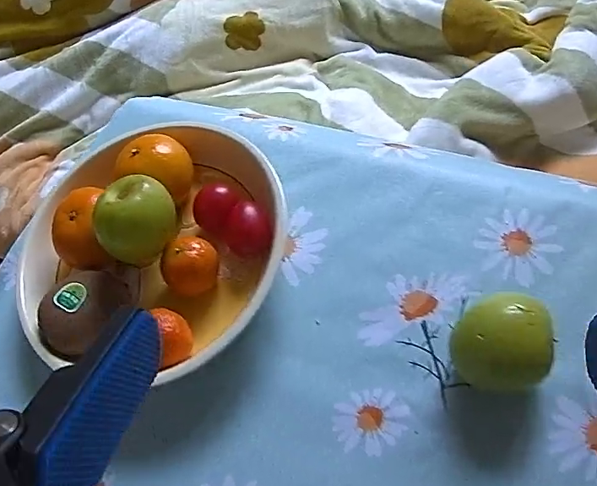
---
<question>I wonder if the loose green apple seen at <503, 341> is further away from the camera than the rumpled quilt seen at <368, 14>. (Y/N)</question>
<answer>N</answer>
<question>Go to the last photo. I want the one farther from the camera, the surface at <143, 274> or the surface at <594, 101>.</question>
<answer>the surface at <594, 101></answer>
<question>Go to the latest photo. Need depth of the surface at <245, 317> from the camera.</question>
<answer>27.9cm</answer>
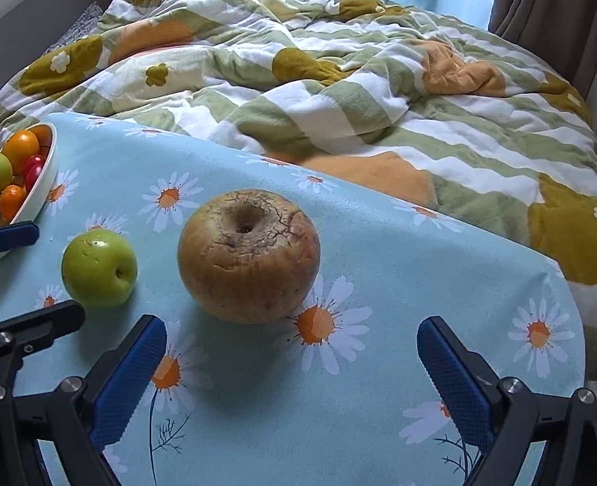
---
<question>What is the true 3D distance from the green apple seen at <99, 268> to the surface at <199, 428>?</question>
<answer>11.0cm</answer>
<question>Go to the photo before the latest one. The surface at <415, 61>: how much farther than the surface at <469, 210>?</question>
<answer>34.4cm</answer>
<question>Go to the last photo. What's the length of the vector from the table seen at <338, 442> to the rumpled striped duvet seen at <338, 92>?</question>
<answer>44.9cm</answer>
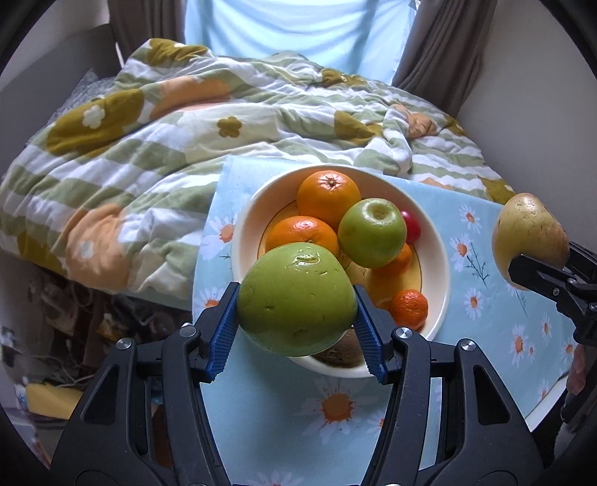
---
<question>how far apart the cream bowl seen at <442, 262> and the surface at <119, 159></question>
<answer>66.6cm</answer>
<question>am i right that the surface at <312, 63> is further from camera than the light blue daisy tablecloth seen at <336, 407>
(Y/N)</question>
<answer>Y</answer>
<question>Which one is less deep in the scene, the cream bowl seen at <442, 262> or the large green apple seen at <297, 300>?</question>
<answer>the large green apple</answer>
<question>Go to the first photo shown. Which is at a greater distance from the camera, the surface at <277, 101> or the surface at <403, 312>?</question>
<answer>the surface at <277, 101></answer>
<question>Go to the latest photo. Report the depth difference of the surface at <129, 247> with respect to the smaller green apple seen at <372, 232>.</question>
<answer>21.5cm</answer>
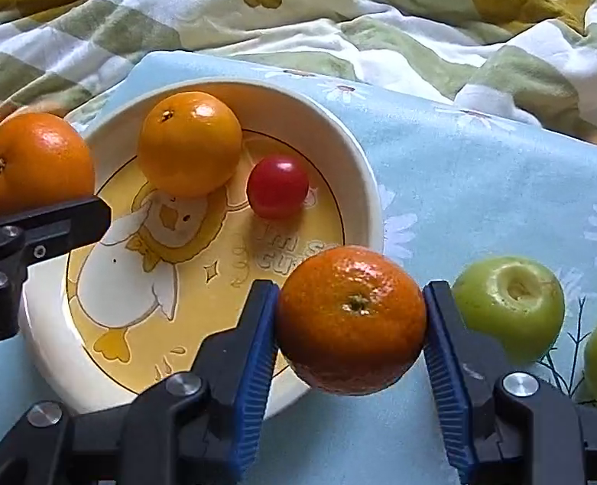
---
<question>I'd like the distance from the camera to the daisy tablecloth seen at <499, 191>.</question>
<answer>24.1cm</answer>
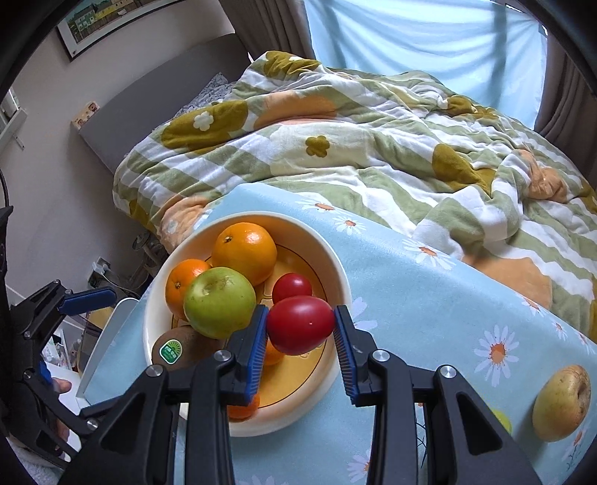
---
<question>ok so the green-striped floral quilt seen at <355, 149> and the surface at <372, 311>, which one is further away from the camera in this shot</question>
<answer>the green-striped floral quilt seen at <355, 149></answer>
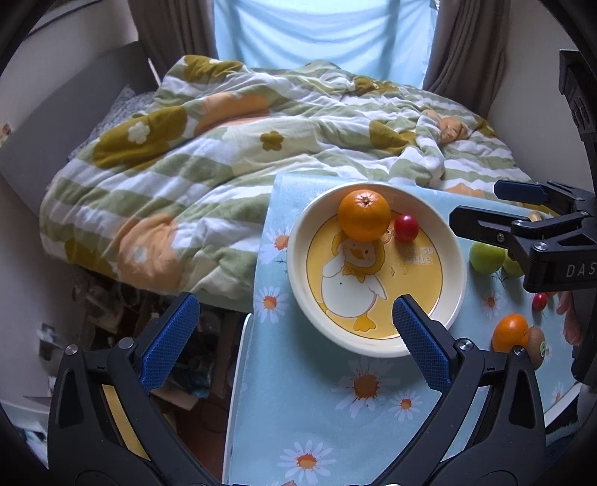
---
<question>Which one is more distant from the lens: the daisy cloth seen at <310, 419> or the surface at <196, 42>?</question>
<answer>the surface at <196, 42></answer>
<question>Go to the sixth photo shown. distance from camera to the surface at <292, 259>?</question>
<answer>21.5cm</answer>
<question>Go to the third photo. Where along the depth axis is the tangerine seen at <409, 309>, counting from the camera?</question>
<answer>15.8cm</answer>
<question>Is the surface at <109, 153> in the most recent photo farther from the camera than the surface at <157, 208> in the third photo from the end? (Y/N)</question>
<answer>Y</answer>
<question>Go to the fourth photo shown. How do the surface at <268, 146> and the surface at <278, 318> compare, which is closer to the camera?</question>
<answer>the surface at <278, 318></answer>
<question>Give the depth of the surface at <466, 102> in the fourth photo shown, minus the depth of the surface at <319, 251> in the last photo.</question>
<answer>16.1cm</answer>
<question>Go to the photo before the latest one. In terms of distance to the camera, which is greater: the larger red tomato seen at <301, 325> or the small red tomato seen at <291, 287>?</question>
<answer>the small red tomato</answer>
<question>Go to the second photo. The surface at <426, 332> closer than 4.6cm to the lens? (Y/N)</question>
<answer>N</answer>
